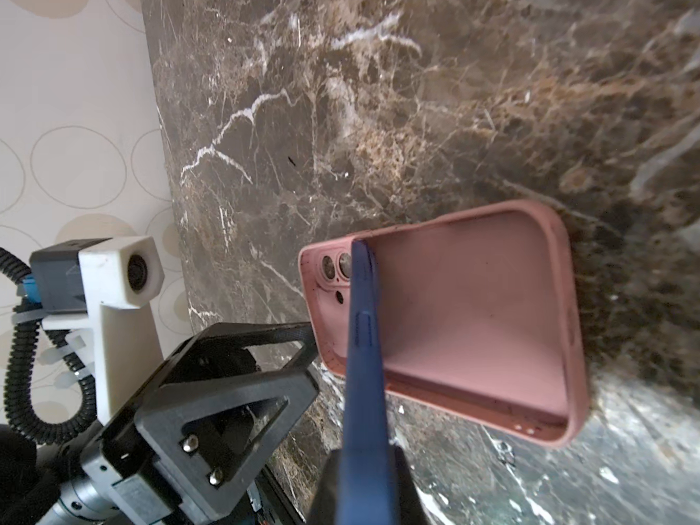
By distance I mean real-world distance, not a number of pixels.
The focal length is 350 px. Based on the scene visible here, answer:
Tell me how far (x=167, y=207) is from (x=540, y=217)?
604 millimetres

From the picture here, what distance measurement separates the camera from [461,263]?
0.13 metres

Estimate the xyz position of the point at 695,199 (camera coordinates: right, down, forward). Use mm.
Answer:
(81, -14, 78)

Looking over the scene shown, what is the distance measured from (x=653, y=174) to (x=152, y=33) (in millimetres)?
539

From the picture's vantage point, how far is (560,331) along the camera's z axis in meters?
0.10

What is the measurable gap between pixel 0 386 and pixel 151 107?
0.42 metres

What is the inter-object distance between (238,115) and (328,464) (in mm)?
261

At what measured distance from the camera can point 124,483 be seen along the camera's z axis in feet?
0.55

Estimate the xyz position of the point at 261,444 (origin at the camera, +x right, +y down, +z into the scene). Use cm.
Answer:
(-4.4, 8.5, 17.9)

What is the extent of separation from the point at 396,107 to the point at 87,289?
0.543 ft

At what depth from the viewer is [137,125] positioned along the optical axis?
544mm

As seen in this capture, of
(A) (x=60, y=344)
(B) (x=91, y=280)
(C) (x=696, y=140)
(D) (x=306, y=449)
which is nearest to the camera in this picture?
(C) (x=696, y=140)

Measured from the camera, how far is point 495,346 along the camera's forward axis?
0.12 metres

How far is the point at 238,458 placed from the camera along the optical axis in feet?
0.60

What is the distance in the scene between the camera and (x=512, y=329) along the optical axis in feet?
0.38

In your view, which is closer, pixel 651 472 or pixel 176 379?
pixel 651 472

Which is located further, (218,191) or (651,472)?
(218,191)

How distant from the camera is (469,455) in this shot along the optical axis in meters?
0.15

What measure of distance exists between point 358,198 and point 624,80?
4.50 inches

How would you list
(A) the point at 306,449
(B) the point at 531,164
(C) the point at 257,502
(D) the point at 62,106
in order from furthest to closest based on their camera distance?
1. (D) the point at 62,106
2. (C) the point at 257,502
3. (A) the point at 306,449
4. (B) the point at 531,164

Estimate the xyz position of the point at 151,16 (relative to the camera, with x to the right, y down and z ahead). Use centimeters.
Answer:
(-23.4, -27.3, 43.3)

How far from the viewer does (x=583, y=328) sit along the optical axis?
10.3 centimetres

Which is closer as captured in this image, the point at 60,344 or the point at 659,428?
the point at 659,428
